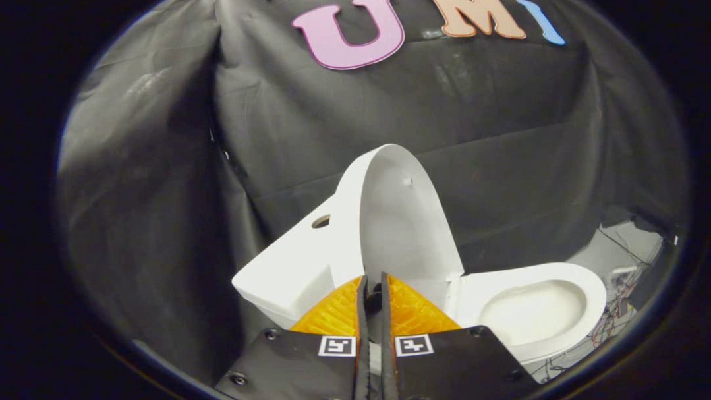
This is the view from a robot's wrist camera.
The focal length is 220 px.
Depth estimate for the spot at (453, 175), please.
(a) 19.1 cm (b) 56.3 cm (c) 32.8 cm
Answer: b
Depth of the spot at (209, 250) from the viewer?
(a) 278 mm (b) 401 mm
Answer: b
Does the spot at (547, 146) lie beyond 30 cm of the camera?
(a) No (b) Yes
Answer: b
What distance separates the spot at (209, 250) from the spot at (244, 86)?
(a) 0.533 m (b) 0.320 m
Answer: a
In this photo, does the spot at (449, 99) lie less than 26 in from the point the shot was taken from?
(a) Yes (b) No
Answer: a
